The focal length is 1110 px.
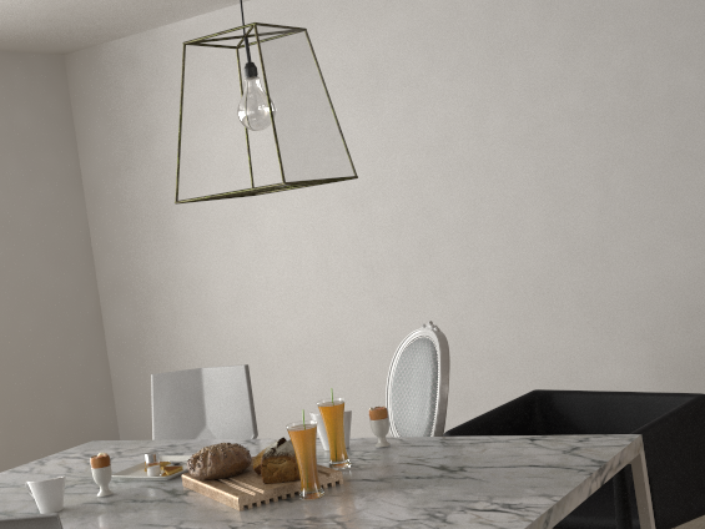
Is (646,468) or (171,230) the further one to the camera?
(171,230)

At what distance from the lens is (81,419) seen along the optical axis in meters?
6.30

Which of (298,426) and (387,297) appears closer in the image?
(298,426)

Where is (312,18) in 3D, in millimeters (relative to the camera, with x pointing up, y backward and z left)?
(1245, -5546, 202)

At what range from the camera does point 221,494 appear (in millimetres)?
2502

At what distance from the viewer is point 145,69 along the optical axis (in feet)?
20.2

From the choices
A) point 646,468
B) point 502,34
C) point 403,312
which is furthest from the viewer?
point 403,312

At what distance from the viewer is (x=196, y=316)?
6147mm

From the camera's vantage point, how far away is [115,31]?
599 centimetres

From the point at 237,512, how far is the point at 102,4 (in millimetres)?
3517

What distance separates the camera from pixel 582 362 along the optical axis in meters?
5.04

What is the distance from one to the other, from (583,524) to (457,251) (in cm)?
249

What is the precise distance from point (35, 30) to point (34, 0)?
0.68 m

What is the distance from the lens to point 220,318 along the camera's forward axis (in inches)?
239

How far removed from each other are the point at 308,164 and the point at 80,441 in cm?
430

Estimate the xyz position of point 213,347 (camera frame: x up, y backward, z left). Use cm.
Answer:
(-46, -611, 77)

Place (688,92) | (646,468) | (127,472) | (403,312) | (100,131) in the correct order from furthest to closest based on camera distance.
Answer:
(100,131) → (403,312) → (688,92) → (127,472) → (646,468)

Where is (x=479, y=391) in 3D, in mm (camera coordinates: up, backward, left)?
(-597, -5312, -598)

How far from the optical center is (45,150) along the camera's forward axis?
6.25 metres

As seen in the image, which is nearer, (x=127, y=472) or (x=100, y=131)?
(x=127, y=472)

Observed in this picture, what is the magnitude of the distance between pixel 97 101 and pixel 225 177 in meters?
1.02

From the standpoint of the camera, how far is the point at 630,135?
15.8 ft

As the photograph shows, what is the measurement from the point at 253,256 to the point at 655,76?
89.7 inches
